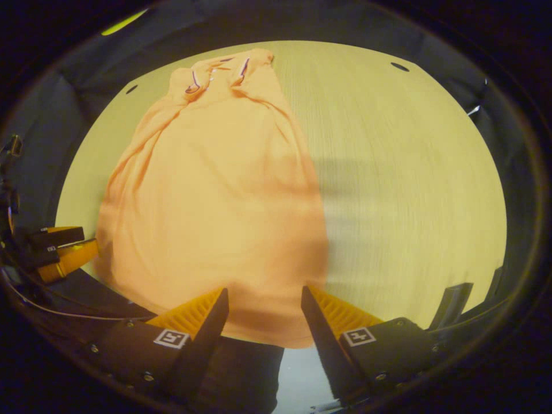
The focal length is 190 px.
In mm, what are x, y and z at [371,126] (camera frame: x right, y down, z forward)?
(115, -109, 179)

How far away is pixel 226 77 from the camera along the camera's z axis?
24.8 centimetres

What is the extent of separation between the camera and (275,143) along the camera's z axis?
0.182 meters

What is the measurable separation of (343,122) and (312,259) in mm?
174

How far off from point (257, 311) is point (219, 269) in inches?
2.25

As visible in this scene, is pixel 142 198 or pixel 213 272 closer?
pixel 213 272

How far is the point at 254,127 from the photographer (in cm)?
19.4

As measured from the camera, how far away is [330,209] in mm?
161

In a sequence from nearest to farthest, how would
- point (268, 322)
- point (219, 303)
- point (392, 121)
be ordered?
point (219, 303) < point (268, 322) < point (392, 121)

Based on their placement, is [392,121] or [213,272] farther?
[392,121]

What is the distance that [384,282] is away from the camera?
13.6 cm

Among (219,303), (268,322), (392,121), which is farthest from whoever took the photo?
(392,121)

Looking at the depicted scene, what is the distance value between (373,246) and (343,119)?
16.2 cm

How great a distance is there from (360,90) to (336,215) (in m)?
0.226

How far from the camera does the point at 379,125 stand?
0.584 feet

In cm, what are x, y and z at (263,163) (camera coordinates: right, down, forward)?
(-1.2, -5.0, 17.8)

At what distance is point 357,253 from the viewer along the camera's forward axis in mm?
148

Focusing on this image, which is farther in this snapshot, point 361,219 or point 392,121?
point 392,121

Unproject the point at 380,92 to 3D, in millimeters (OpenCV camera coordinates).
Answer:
(166, -201, 198)

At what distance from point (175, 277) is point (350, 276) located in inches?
6.75

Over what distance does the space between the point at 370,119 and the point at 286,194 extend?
15.6 cm

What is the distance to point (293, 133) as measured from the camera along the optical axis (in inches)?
7.13

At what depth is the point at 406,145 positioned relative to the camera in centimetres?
16.6
